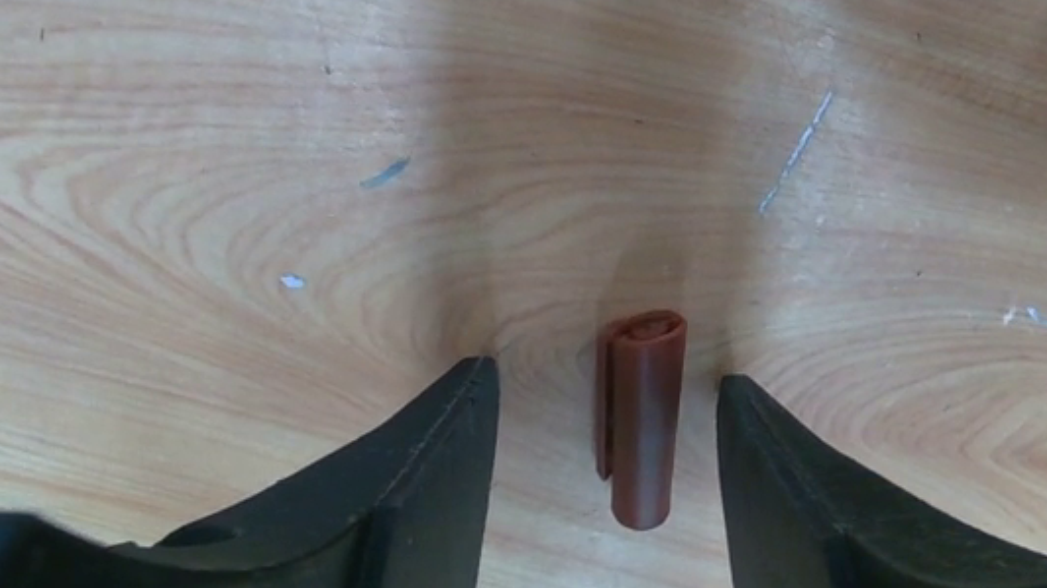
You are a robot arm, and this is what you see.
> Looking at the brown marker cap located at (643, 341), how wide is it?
0.6 inches.
